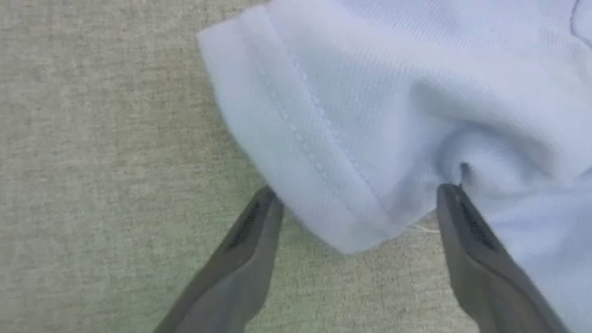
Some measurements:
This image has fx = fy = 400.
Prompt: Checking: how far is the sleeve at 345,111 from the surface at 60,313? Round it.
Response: 0.10 m

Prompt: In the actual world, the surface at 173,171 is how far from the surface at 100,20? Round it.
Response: 0.05 m

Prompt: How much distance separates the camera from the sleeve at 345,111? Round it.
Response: 0.10 m

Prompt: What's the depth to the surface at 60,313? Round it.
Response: 0.12 m

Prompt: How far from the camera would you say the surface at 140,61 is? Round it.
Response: 0.12 m

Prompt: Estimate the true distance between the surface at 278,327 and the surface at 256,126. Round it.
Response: 0.06 m

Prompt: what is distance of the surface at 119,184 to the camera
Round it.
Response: 0.12 m

